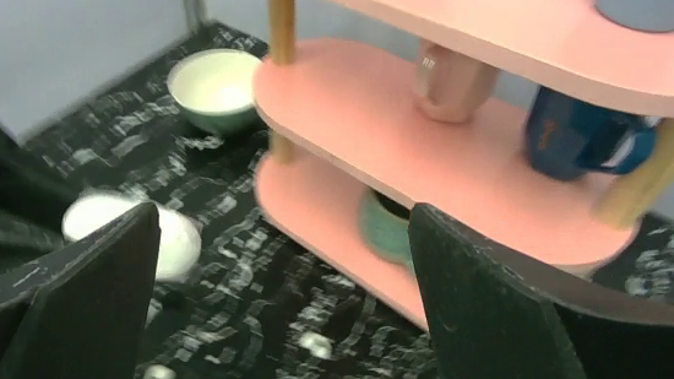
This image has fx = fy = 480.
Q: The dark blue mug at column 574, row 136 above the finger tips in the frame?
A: yes
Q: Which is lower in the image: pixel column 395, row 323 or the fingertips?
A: pixel column 395, row 323
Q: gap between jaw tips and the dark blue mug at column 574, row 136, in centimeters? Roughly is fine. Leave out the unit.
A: 32
